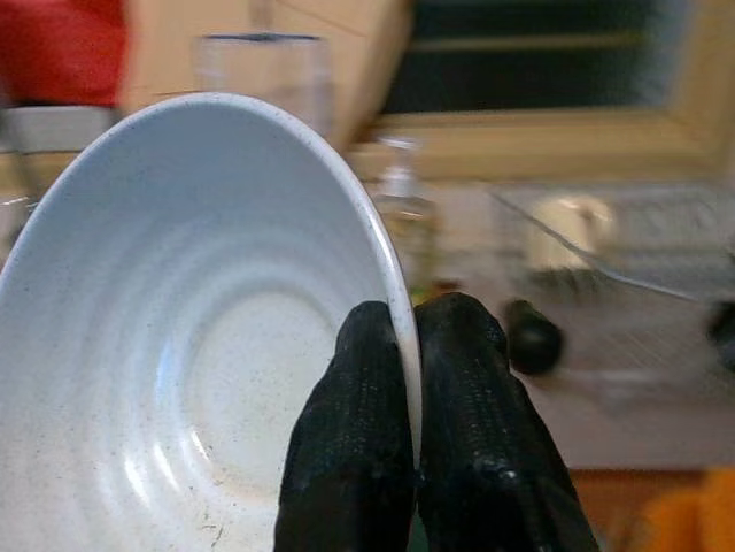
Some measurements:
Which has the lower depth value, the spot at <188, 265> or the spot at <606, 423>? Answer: the spot at <188, 265>
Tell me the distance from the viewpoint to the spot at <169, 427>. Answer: 16.1 cm
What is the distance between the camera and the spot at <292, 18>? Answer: 48.6 cm
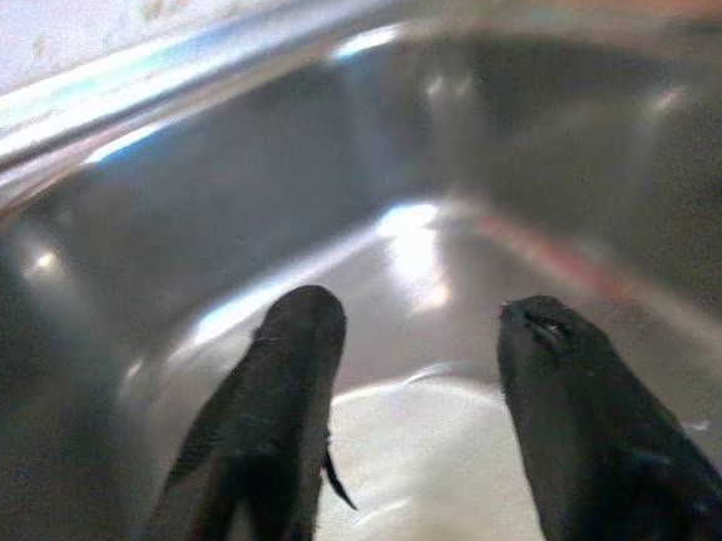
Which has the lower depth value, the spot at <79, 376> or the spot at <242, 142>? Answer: the spot at <79, 376>
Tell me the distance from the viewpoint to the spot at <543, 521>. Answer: 7.6 cm
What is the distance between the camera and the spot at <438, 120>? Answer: 35.8 cm
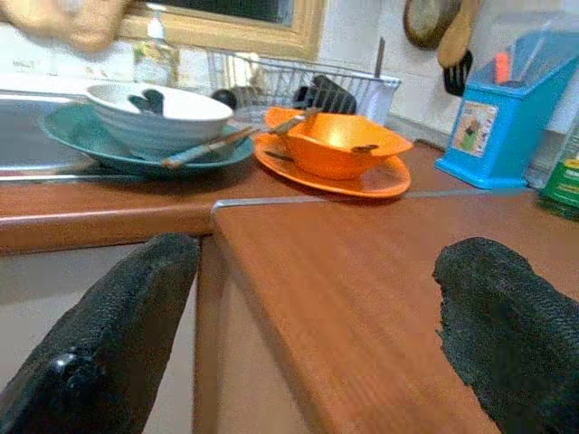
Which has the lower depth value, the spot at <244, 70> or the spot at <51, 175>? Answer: the spot at <51, 175>
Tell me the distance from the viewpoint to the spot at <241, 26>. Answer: 85.6 cm
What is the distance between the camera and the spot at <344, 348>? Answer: 22.3 cm
